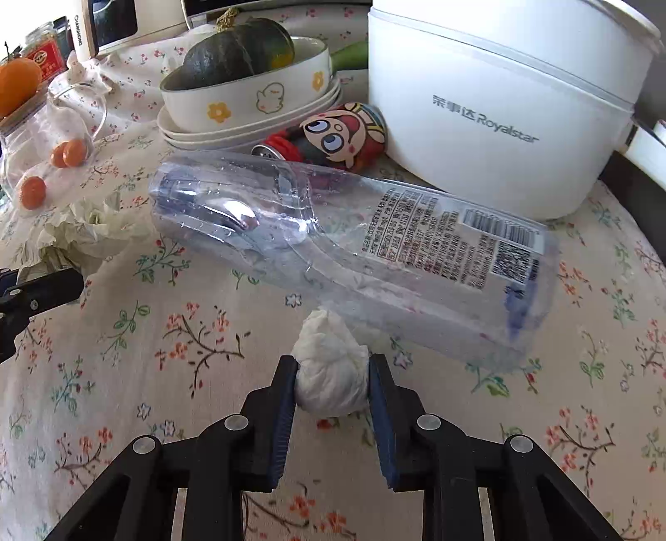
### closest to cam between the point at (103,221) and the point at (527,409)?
The point at (527,409).

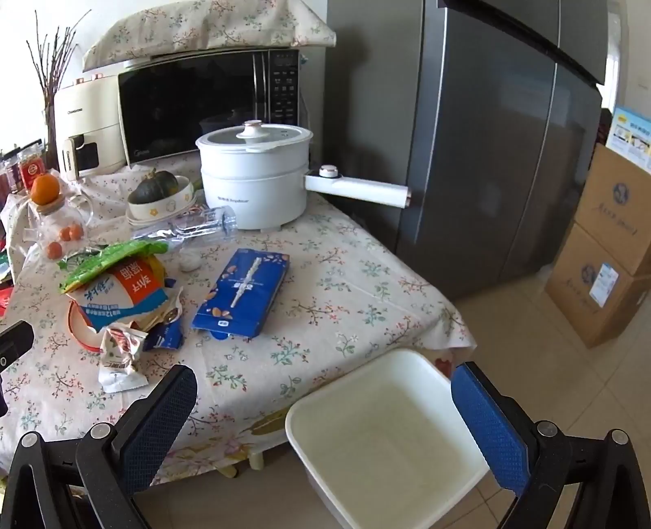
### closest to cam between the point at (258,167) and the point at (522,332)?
The point at (258,167).

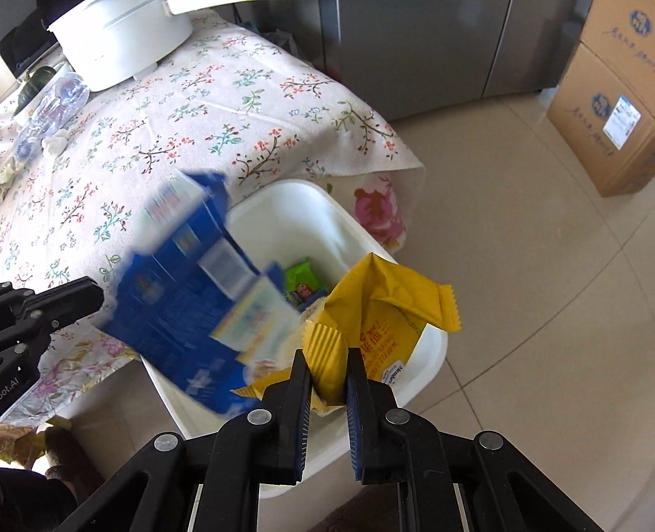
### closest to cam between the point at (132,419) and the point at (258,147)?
The point at (258,147).

